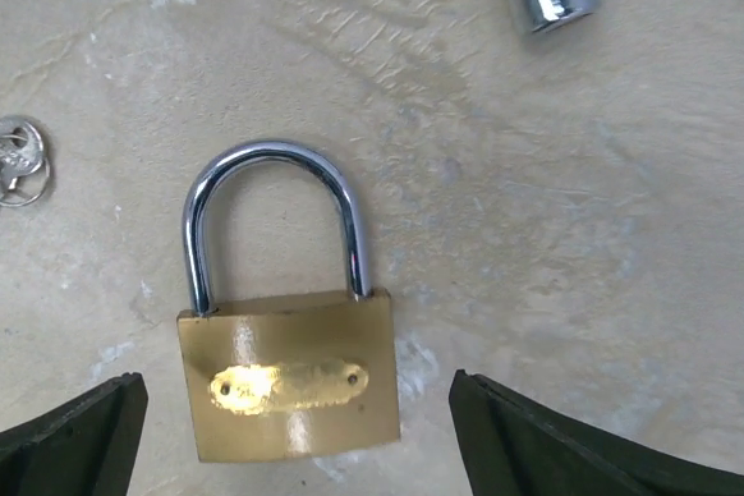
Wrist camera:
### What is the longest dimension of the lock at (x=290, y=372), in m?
0.100 metres

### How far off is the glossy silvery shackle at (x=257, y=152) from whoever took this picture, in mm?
169 millimetres

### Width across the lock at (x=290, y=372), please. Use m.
0.061 metres

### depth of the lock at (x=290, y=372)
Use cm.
17.3 centimetres

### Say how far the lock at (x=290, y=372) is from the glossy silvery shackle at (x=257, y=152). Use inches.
2.7 inches

